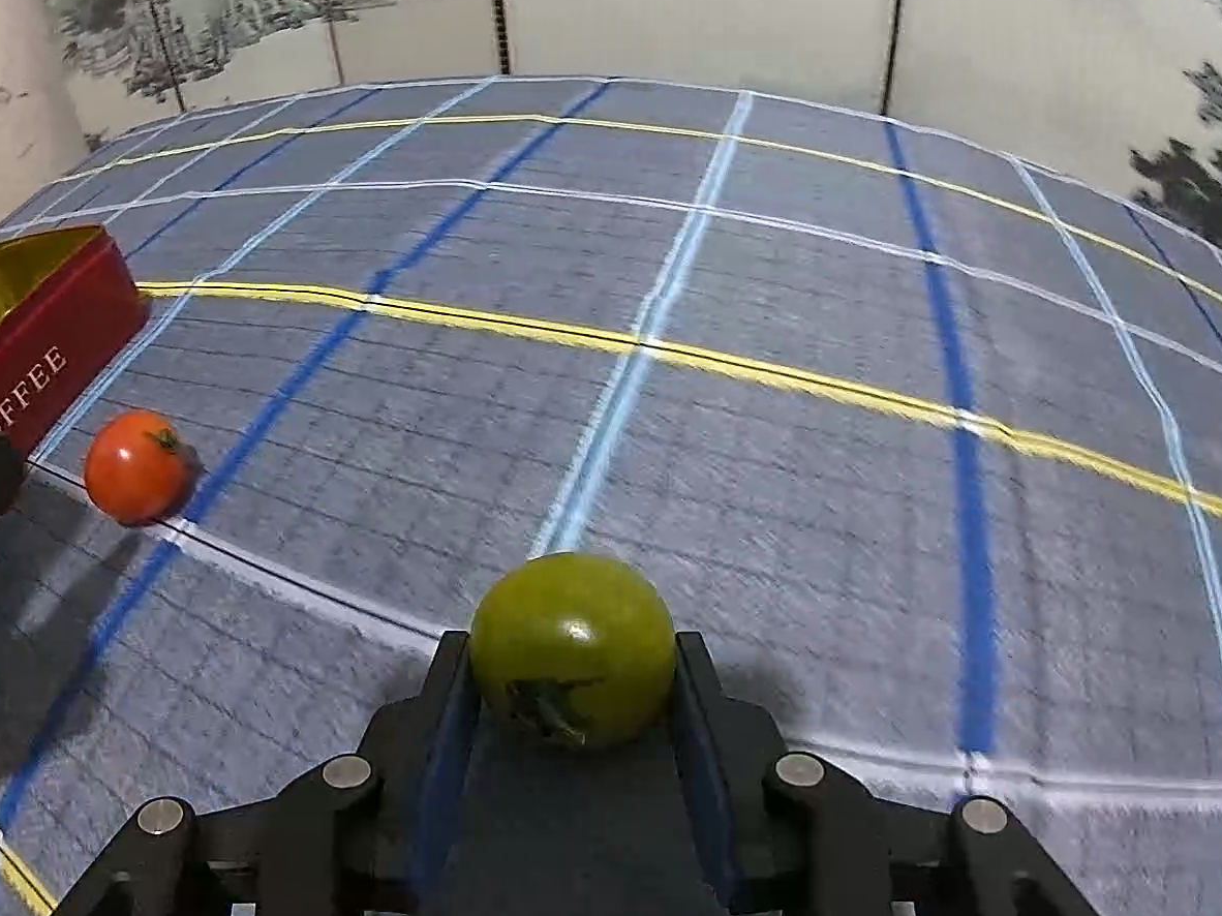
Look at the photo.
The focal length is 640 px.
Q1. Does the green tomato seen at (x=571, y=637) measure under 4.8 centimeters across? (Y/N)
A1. Y

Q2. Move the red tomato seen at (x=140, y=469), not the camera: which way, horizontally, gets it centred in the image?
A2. Right

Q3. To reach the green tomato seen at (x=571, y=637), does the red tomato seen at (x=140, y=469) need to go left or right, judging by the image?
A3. Right

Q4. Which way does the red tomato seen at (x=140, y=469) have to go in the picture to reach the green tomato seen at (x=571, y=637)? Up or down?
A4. Down

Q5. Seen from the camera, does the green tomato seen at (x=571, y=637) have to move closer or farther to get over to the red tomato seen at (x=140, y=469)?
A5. Farther

